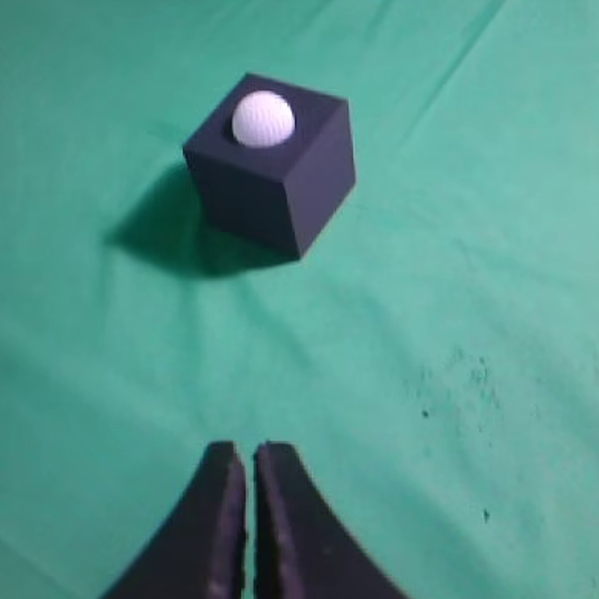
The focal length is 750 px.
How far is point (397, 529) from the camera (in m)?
0.40
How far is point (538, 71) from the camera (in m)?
0.57
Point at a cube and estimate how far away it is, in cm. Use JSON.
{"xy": [277, 174], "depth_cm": 44.8}
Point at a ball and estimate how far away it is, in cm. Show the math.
Location: (261, 120)
Edge pixels: (232, 119), (294, 119)
Apparent span = 294 − 232 = 62 px
Real span ≈ 3.8 cm
Distance from the camera = focal length × real span ÷ apparent span = 750 × 3.8 ÷ 62 = 46.0 cm
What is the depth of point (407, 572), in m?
0.38
